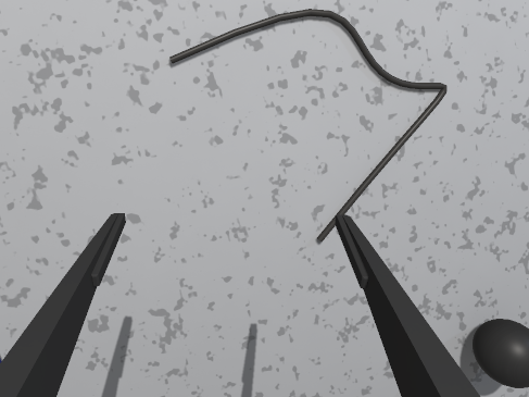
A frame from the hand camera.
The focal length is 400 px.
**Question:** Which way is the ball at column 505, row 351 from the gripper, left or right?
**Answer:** right

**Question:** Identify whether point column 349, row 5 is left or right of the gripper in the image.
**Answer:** right

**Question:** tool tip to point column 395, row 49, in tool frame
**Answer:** 10.5 cm right; 2.8 cm up; 15.0 cm forward

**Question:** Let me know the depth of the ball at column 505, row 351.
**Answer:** about 26.3 cm

